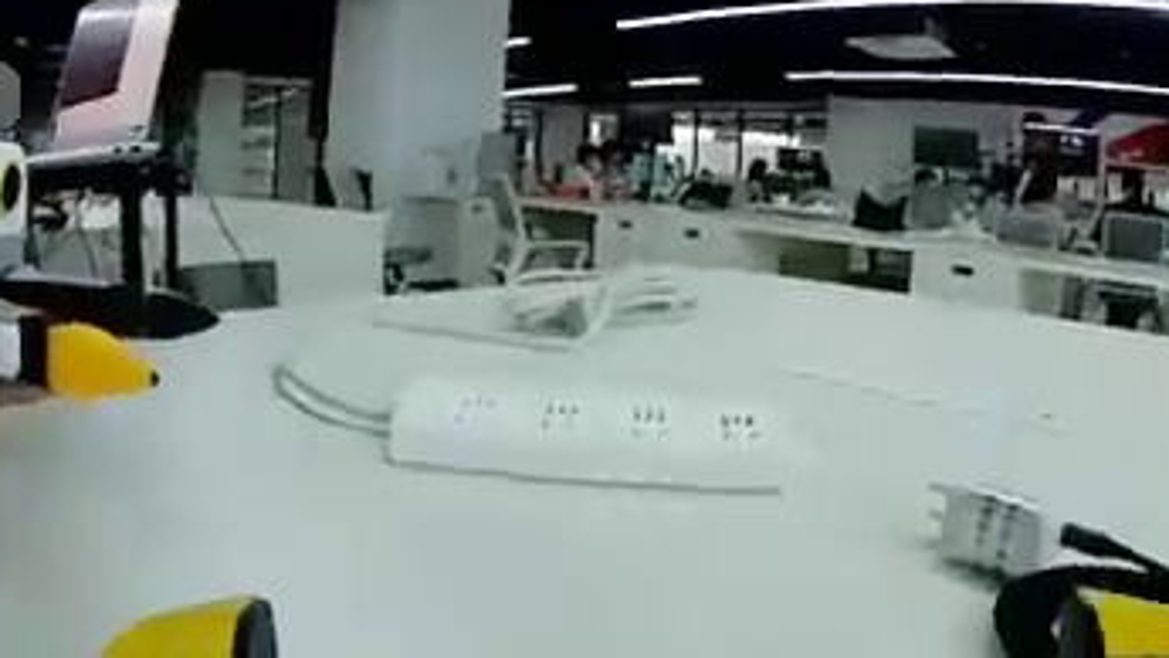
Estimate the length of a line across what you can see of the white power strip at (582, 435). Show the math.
True span ≈ 20.3 cm
Opposite edges: (395, 423), (794, 449)
Span in pixels = √((794 - 395)² + (449 - 423)²) = 400 px
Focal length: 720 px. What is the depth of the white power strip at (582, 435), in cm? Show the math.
Depth = focal length · true span / span in pixels = 720 · 20.3 / 400 = 36.5 cm
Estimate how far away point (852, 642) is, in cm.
22.1
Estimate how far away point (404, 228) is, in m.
4.327
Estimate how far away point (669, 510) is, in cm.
32.3
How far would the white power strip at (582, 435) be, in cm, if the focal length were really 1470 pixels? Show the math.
Depth = focal length · true span / span in pixels = 1470 · 20.3 / 400 = 74.6 cm
